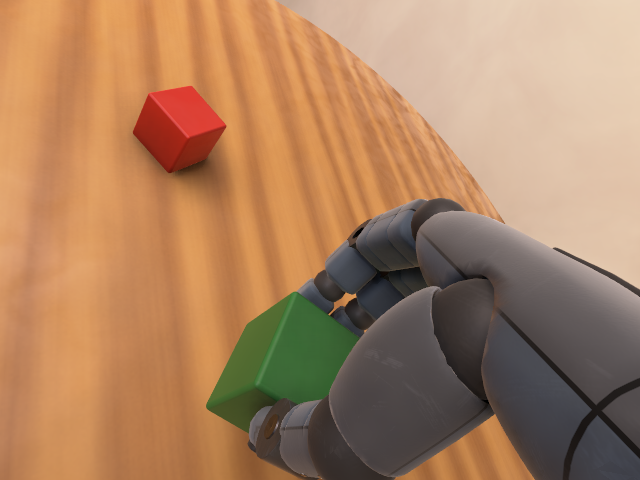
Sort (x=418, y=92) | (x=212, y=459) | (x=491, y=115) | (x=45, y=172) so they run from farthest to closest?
(x=418, y=92) > (x=491, y=115) > (x=45, y=172) > (x=212, y=459)

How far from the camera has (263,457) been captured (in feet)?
0.34

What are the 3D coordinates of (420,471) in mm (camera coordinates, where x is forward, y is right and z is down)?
(290, 78, 180)

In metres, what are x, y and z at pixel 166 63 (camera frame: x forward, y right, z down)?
(0.345, -0.142, -0.164)

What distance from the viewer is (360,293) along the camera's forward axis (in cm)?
15.9

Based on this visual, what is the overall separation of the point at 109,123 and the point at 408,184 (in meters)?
0.38

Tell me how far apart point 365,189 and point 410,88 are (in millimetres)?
887

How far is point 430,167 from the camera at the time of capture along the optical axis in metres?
0.62

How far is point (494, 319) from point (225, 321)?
0.21m

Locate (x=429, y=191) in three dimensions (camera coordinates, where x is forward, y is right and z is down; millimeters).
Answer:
(567, 167, -74)

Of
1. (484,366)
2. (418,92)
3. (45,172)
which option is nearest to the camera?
(484,366)

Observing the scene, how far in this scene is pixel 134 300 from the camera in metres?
0.22

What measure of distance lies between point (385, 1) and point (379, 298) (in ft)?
4.76

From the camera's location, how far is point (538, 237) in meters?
0.88

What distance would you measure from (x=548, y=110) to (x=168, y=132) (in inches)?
36.47

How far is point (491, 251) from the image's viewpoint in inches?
3.00

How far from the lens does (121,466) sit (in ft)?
0.59

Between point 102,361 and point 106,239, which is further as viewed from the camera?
point 106,239

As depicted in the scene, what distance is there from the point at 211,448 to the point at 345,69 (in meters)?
0.57

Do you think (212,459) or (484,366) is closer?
(484,366)

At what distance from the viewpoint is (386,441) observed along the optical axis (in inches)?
2.87

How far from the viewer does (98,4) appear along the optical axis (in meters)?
0.33

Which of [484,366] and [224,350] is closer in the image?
[484,366]
